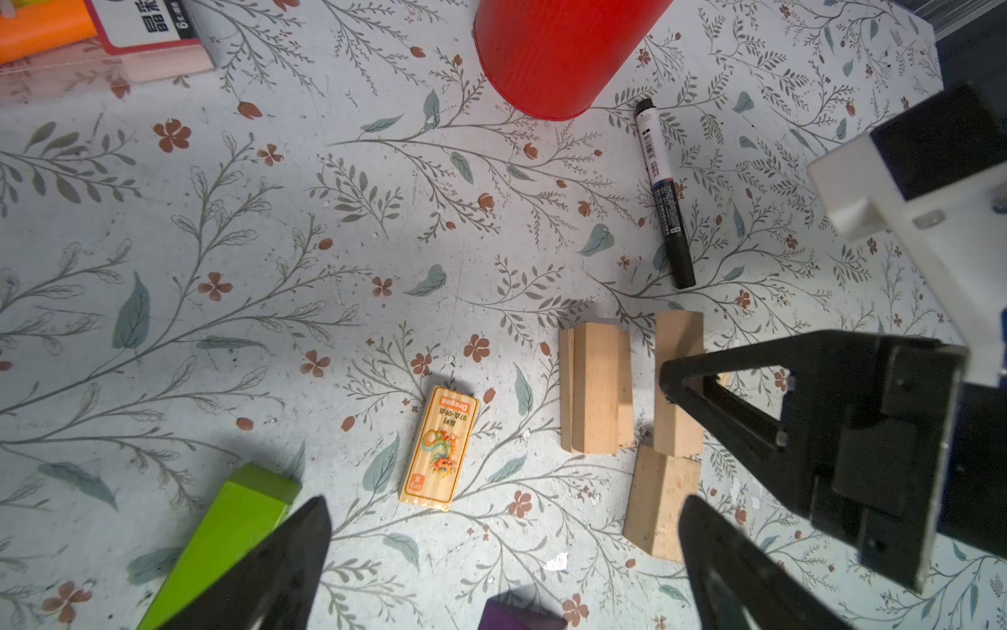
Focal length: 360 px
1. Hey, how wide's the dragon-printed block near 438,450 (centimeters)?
2.8 cm
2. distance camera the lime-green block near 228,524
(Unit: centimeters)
15.4 cm
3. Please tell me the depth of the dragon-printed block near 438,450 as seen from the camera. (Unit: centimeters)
20.0 cm
